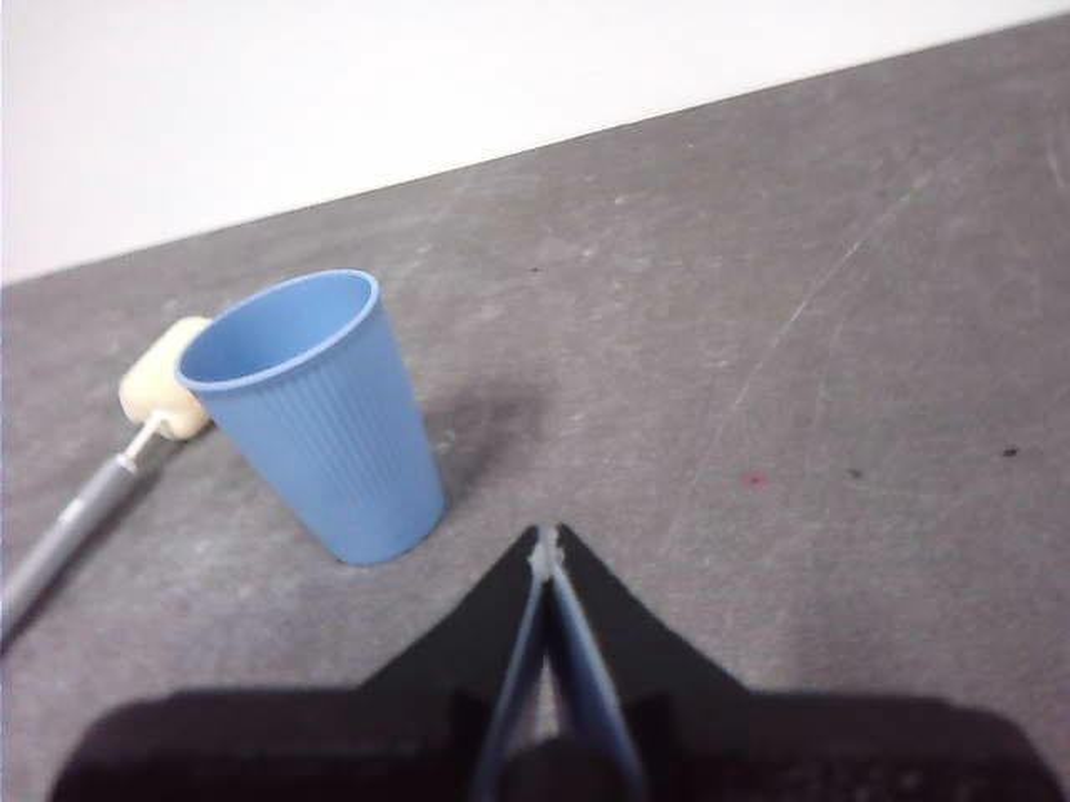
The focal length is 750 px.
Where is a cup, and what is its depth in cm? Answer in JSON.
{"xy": [318, 411], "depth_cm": 27.1}
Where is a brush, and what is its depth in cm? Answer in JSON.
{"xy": [117, 460], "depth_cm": 42.2}
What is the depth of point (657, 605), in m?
0.264
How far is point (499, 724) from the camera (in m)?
0.082
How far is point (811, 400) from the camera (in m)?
0.326
